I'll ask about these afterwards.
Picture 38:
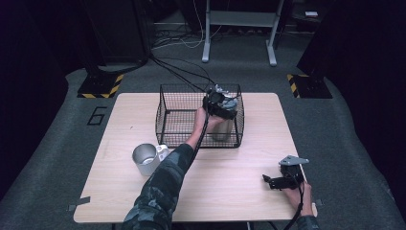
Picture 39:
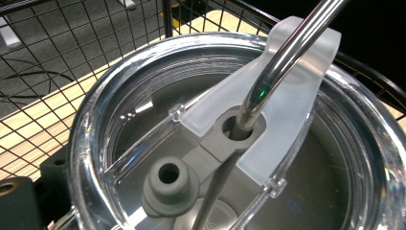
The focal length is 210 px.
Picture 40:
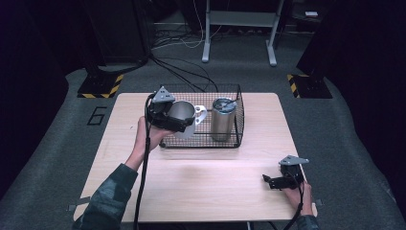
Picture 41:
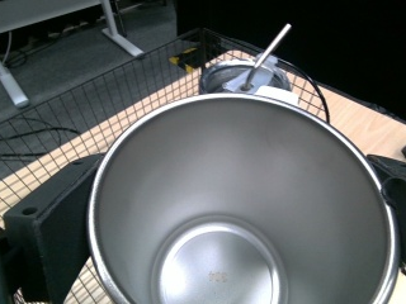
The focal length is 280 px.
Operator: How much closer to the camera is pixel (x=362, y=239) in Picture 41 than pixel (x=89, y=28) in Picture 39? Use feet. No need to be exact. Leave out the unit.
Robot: 4
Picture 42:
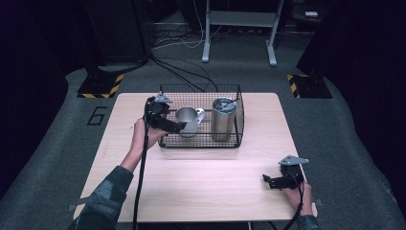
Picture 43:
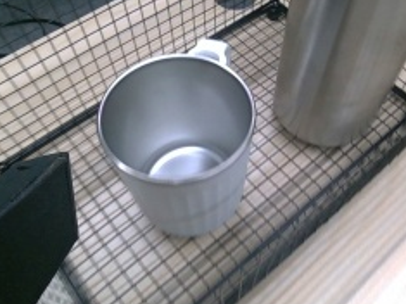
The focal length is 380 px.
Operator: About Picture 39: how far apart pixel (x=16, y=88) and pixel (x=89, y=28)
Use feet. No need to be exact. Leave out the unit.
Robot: 2
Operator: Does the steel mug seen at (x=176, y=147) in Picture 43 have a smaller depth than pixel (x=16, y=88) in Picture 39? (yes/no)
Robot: Yes
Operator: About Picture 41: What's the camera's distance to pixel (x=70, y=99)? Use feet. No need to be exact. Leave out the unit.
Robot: 5
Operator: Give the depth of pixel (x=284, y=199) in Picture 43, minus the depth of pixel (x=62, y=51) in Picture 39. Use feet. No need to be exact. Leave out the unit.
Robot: -3
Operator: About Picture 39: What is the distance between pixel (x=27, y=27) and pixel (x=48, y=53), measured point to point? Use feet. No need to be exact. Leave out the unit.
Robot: 1
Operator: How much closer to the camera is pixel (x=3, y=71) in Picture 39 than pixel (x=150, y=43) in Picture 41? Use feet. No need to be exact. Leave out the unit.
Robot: 3
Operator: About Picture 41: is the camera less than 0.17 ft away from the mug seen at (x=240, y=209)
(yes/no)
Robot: No
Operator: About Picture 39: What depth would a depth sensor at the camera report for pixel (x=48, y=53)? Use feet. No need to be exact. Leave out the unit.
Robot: 4
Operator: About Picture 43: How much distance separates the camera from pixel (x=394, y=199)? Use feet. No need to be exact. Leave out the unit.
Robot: 1
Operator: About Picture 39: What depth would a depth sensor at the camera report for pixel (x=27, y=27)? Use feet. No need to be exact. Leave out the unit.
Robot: 4
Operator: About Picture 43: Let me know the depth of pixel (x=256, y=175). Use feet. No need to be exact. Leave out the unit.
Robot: 1
